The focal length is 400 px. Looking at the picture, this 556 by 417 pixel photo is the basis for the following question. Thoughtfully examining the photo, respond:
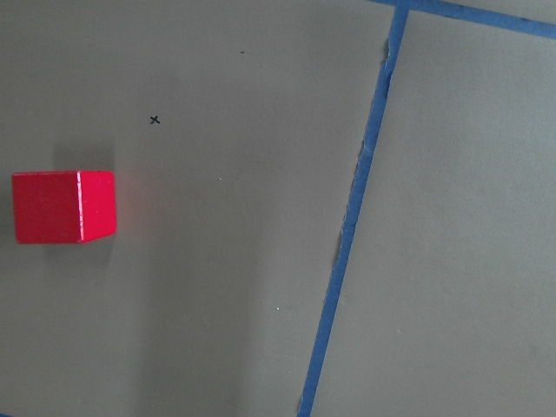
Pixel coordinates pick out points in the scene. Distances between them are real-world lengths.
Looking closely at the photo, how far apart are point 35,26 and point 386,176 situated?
0.300 metres

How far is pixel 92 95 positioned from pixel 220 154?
0.112 meters

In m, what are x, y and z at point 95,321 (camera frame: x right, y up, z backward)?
(-0.152, -0.095, -0.333)

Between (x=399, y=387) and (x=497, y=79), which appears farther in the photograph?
(x=399, y=387)

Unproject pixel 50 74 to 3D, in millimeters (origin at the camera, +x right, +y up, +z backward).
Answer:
(-181, 106, -318)

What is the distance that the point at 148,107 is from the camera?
0.316 m

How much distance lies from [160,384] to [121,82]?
24.7 cm

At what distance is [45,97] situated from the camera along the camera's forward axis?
32.0cm

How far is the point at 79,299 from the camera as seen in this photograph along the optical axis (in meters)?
0.332

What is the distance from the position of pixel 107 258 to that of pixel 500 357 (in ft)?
1.062

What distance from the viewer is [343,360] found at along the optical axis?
32.2 cm

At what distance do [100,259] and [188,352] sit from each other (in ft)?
0.345

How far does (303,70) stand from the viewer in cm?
30.6

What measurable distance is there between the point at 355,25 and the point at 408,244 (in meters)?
0.171

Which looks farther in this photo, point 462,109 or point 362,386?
point 362,386

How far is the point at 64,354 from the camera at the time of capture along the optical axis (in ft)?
1.104

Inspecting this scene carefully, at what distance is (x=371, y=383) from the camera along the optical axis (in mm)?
322

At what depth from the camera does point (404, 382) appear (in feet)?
1.051

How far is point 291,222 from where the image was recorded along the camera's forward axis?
316 millimetres

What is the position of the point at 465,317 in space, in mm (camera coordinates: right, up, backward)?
(145, -86, -314)
